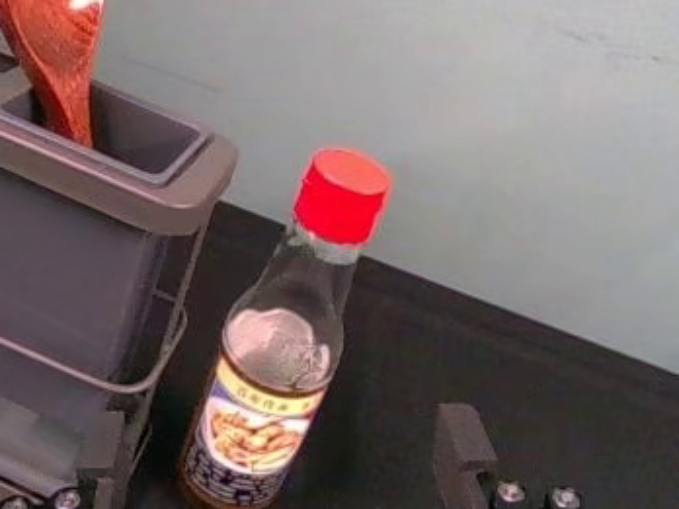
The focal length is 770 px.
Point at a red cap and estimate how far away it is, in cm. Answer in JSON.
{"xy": [344, 188], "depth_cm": 25.6}
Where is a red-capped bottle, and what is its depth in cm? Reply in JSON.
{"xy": [279, 353], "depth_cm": 28.4}
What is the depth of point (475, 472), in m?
0.139
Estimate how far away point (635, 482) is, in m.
0.429
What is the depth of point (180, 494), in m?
0.336
